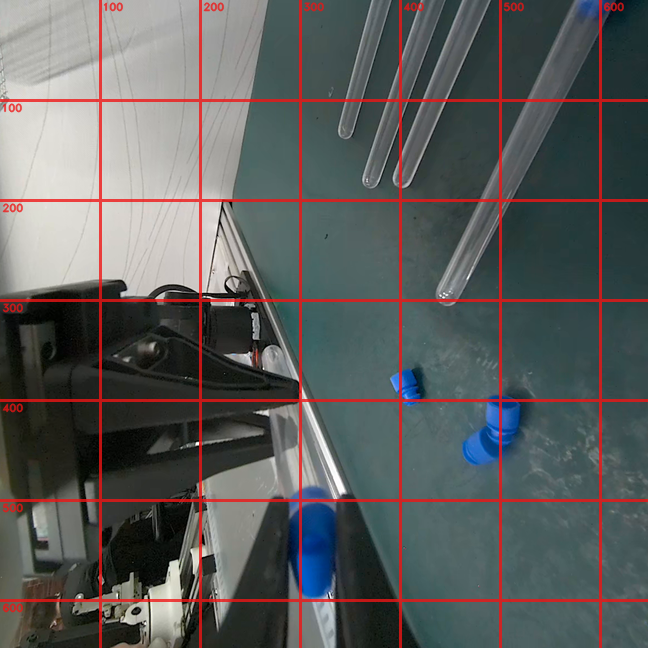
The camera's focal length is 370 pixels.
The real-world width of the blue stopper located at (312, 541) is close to one centimetre.
